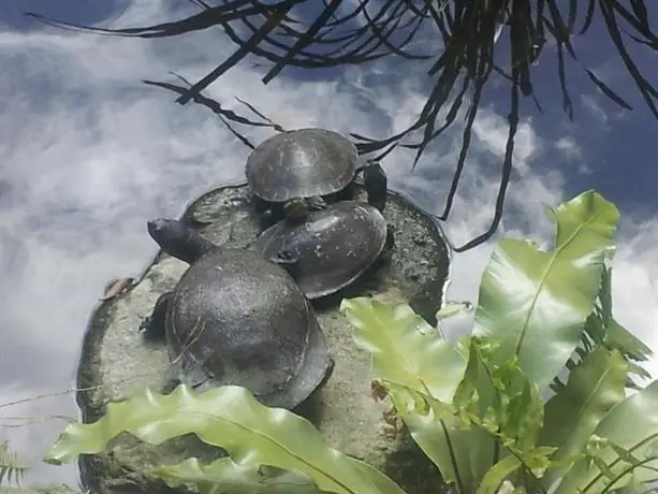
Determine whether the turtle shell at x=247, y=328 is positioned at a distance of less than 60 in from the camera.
Nope.
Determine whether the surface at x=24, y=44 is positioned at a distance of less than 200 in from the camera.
Yep.
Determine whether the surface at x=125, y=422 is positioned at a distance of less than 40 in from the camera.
Nope.
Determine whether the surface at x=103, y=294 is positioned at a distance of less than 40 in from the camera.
Nope.
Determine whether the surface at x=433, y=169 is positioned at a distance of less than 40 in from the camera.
Nope.
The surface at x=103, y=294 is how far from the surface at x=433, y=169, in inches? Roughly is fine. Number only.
21
